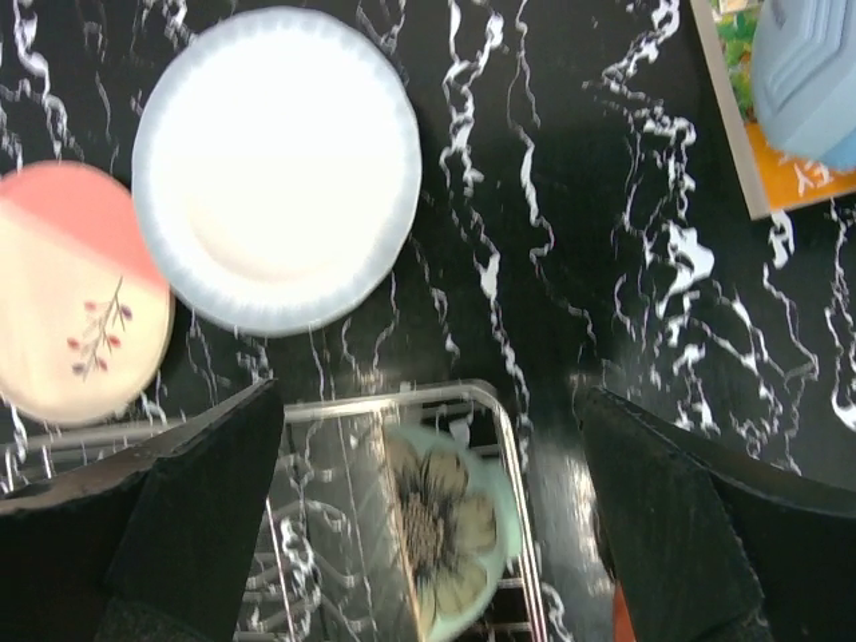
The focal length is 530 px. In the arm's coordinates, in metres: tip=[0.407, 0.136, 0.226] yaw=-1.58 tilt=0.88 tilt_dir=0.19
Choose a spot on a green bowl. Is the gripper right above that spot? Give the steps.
Green bowl: at (459, 524)
Going straight down, the gripper lands at: (504, 349)
Gap right in the image ≈ -0.009 m
Gap up in the image ≈ -0.074 m
Image right, in the arm's axes = (cos(yaw), sin(yaw)) = (cos(-1.58), sin(-1.58)) = (-0.009, -1.000)
Image up, in the arm's axes = (-sin(yaw), cos(yaw)) = (1.000, -0.009)
Move = gap right × image right + gap up × image up = -0.009 × (-0.009, -1.000) + (-0.074) × (1.000, -0.009) = (-0.074, 0.010) m
Target = tip + move = (0.407, 0.136) + (-0.074, 0.010) = (0.333, 0.146) m
Distance to move = √((-0.074)² + 0.010²) = 0.075 m
Lined up (within 0.02 m)? 0.075 ≥ 0.02, so no
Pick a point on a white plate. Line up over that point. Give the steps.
White plate: at (277, 161)
Going straight down, the gripper lands at: (504, 349)
Gap right in the image ≈ -0.156 m
Gap up in the image ≈ 0.136 m
Image right, in the arm's axes = (cos(yaw), sin(yaw)) = (cos(-1.58), sin(-1.58)) = (-0.009, -1.000)
Image up, in the arm's axes = (-sin(yaw), cos(yaw)) = (1.000, -0.009)
Move = gap right × image right + gap up × image up = -0.156 × (-0.009, -1.000) + 0.136 × (1.000, -0.009) = (0.137, 0.155) m
Target = tip + move = (0.407, 0.136) + (0.137, 0.155) = (0.544, 0.291) m
Distance to move = √(0.137² + 0.155²) = 0.207 m
Lined up before the move (within 0.02 m)? 0.207 ≥ 0.02, so no
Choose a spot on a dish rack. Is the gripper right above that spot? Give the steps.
Dish rack: at (308, 594)
Going straight down, the gripper lands at: (504, 349)
Gap right in the image ≈ -0.153 m
Gap up in the image ≈ -0.189 m
Image right, in the arm's axes = (cos(yaw), sin(yaw)) = (cos(-1.58), sin(-1.58)) = (-0.009, -1.000)
Image up, in the arm's axes = (-sin(yaw), cos(yaw)) = (1.000, -0.009)
Move = gap right × image right + gap up × image up = -0.153 × (-0.009, -1.000) + (-0.189) × (1.000, -0.009) = (-0.188, 0.155) m
Target = tip + move = (0.407, 0.136) + (-0.188, 0.155) = (0.219, 0.291) m
Distance to move = √((-0.188)² + 0.155²) = 0.244 m
Lined up (within 0.02 m)? 0.244 ≥ 0.02, so no
